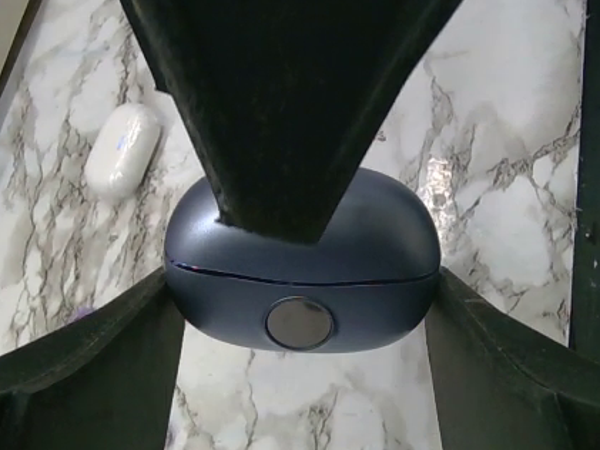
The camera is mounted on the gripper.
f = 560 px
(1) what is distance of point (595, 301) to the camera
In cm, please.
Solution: 25.5
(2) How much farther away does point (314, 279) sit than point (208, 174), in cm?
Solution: 4.2
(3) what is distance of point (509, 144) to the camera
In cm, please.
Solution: 29.4
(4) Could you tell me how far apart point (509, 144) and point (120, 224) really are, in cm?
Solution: 24.6
